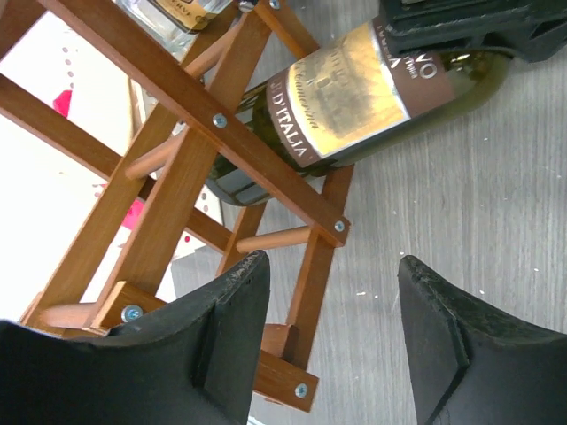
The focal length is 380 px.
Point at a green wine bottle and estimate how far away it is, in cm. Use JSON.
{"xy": [356, 97], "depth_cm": 21.1}
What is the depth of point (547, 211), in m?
0.255
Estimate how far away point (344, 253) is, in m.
0.376
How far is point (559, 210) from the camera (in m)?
0.251
